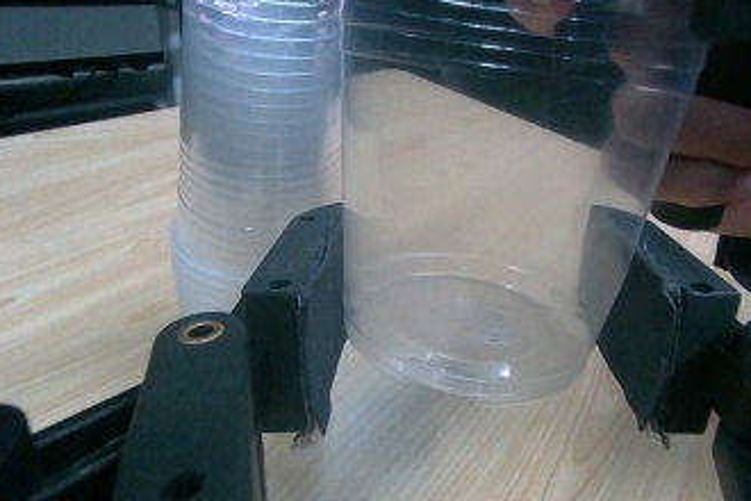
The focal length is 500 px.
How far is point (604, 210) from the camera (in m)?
0.074
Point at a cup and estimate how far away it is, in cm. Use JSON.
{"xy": [520, 89], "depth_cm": 6.6}
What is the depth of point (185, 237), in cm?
18.1
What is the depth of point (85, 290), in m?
0.280
